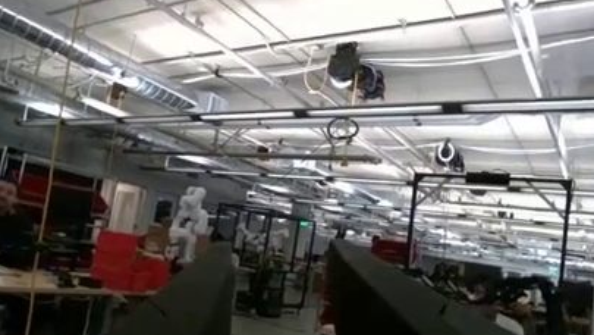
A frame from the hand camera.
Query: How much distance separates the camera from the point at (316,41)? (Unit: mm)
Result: 3784mm from the camera.
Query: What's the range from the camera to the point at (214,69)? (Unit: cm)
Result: I'd say 438cm.
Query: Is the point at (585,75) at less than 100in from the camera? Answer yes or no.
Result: no
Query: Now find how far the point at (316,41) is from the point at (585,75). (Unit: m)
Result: They're about 1.91m apart.
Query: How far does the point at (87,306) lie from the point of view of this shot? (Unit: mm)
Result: 2910mm from the camera.
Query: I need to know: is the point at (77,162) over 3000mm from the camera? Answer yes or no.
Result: yes
